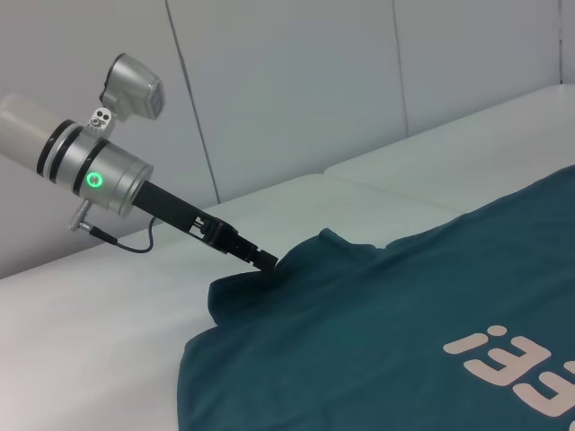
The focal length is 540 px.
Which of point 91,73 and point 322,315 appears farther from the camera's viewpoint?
point 91,73

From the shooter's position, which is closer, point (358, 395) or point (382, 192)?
point (358, 395)

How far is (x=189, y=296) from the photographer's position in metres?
0.584

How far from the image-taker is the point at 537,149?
0.797 metres

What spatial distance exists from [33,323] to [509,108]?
90.1cm

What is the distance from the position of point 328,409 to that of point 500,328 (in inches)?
5.82

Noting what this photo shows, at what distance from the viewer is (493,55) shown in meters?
1.075

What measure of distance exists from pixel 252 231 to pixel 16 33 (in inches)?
15.57

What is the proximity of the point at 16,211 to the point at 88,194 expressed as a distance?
0.403m

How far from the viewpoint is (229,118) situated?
0.870 meters

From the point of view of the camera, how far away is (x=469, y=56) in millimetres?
1052

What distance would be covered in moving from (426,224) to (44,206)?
1.742 feet

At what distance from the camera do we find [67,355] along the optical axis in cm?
51.9

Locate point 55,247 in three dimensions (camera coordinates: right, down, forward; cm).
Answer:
(-34.8, 4.3, 80.6)

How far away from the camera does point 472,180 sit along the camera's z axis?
29.04 inches

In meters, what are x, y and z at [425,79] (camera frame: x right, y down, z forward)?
(0.248, -0.259, 1.022)

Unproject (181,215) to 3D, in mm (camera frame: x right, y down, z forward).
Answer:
(-94, -2, 460)

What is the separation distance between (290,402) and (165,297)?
0.846 feet

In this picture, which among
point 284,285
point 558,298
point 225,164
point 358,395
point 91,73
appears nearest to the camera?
point 358,395

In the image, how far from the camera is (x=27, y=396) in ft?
1.533

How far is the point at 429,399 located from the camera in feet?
1.171

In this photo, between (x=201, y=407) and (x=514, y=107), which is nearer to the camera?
(x=201, y=407)

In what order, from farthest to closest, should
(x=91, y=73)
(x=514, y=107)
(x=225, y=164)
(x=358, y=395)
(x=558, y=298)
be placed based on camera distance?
(x=514, y=107) → (x=225, y=164) → (x=91, y=73) → (x=558, y=298) → (x=358, y=395)
